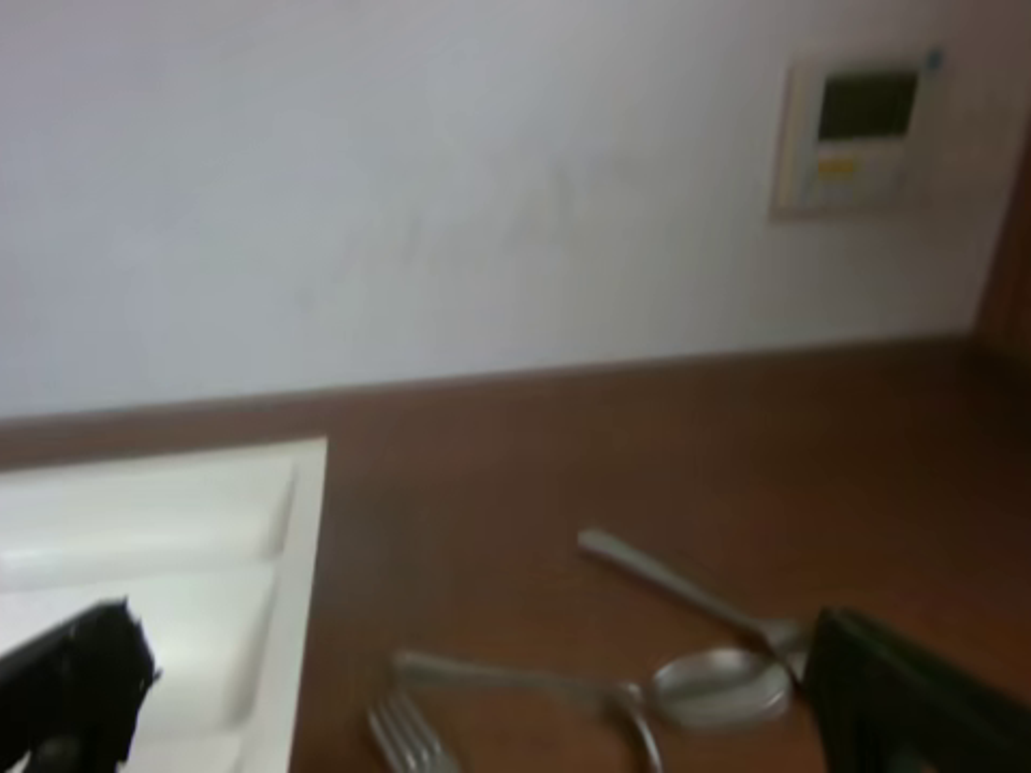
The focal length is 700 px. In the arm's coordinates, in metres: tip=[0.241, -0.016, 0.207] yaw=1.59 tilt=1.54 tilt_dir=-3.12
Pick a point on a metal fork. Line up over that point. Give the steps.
Metal fork: at (404, 737)
Going straight down, the gripper lands: below the picture
Gap right in the picture ~ -0.043 m
Gap up in the picture ~ 0.149 m
Picture right, in the arm's axes = (cos(yaw), sin(yaw)) = (cos(1.59), sin(1.59)) = (-0.019, 1.000)
Picture up, in the arm's axes = (-sin(yaw), cos(yaw)) = (-1.000, -0.019)
Move = gap right * picture right + gap up * picture up = -0.043 * (-0.019, 1.000) + 0.149 * (-1.000, -0.019) = (-0.148, -0.046) m
Goal = tip + move = (0.241, -0.016) + (-0.148, -0.046) = (0.093, -0.062) m
Length of the move = sqrt((-0.148)**2 + (-0.046)**2) = 0.155 m
Already lined up (within 0.02 m)? 0.155 >= 0.02, so no
